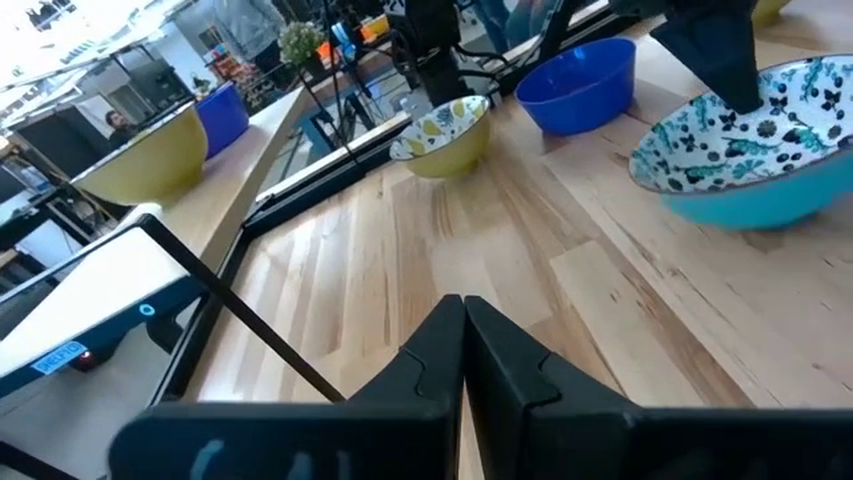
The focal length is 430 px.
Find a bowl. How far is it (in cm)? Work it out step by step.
Pixel: (596, 86)
Edges: (525, 109), (633, 70)
Size in the image = √((633 - 525)² + (109 - 70)²) = 115 px
True size ≈ 10.2 cm
Distance from the camera = focal length × true size / size in the image = 430 × 10.2 / 115 = 38.1 cm
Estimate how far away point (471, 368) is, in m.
0.09
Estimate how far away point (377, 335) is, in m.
0.34
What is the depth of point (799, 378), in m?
0.18
